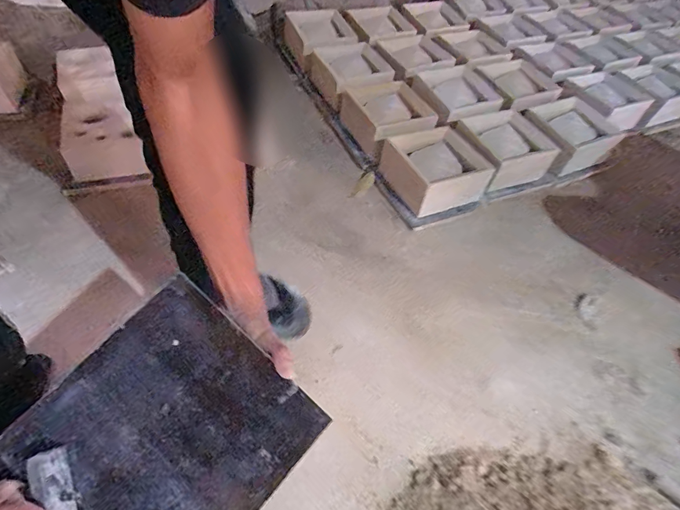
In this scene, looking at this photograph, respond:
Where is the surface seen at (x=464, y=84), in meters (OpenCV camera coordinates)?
(0.388, -0.532, 1.169)

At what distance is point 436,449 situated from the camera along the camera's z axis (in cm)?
62.2

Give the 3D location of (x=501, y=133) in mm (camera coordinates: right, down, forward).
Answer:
(454, -341, 1053)

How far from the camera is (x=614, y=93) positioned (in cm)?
126.6

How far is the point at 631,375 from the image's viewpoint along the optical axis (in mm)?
748

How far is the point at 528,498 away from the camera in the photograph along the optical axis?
0.57 metres

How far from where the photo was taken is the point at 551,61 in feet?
4.49

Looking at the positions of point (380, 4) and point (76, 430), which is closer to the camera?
point (76, 430)

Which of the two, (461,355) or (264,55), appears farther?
(264,55)

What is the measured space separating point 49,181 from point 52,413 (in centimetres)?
75.4

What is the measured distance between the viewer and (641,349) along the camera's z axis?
0.77 m

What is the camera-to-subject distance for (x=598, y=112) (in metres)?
1.07

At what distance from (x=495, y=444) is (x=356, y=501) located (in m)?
0.25

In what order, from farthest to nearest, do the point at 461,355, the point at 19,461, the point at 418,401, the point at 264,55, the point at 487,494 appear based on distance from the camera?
the point at 264,55 > the point at 461,355 > the point at 418,401 > the point at 487,494 > the point at 19,461

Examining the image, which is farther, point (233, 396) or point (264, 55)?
point (264, 55)

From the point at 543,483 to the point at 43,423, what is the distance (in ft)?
2.23

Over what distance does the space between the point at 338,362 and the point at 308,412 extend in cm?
33.3

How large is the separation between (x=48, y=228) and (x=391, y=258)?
77.8 centimetres

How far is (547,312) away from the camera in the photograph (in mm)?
838

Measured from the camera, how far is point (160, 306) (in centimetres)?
42.1

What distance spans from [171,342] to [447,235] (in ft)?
2.35

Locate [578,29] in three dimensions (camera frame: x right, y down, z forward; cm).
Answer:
(94.5, -89.1, 148.4)

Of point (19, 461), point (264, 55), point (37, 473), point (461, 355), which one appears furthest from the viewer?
point (264, 55)
